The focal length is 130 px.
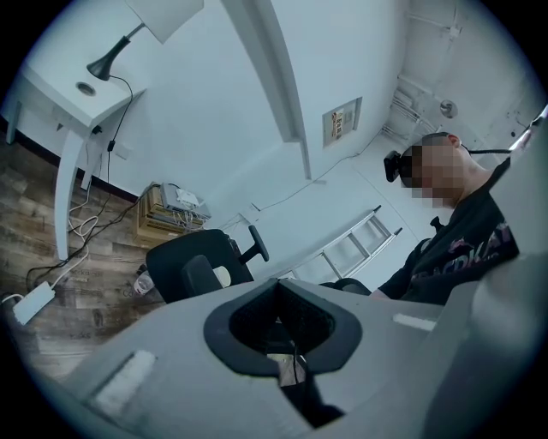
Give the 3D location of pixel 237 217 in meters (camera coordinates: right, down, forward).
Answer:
(-0.454, 0.012, 1.511)

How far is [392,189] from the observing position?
138.2cm

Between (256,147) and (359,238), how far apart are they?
4.751 ft

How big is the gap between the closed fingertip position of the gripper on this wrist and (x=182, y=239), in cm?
54.4

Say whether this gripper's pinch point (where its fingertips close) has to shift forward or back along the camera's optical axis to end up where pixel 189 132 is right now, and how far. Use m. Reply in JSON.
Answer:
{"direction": "forward", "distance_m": 0.536}

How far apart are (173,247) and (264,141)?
3.283 feet

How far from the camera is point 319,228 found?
59.29 inches

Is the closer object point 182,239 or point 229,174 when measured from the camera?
point 182,239

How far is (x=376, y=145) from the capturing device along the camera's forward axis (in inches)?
61.87

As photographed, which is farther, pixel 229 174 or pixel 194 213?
pixel 229 174

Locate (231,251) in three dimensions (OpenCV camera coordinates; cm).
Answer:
(-26.6, 21.3, 74.6)

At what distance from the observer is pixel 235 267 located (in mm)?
701

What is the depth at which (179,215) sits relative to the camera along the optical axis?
79.1 cm

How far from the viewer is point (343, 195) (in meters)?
1.532

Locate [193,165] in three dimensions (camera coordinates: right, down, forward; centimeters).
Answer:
(-61.0, -37.6, 84.1)

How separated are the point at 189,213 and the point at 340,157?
179.9cm

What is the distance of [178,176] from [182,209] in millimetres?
275

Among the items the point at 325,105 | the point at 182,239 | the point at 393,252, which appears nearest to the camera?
the point at 182,239

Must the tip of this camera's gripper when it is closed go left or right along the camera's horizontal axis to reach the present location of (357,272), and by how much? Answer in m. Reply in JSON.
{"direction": "right", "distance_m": 0.806}

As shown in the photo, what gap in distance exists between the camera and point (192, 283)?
20.3 cm

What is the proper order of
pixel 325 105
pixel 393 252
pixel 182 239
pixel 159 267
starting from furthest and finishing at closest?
pixel 393 252
pixel 325 105
pixel 182 239
pixel 159 267

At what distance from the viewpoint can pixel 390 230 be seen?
50.28 inches

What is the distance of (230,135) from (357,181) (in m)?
1.587

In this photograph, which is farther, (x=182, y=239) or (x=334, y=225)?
(x=334, y=225)

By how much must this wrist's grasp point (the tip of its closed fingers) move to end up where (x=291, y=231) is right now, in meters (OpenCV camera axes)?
(0.186, 0.138, 1.467)

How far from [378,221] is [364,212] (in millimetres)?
207

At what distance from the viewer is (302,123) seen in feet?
2.845
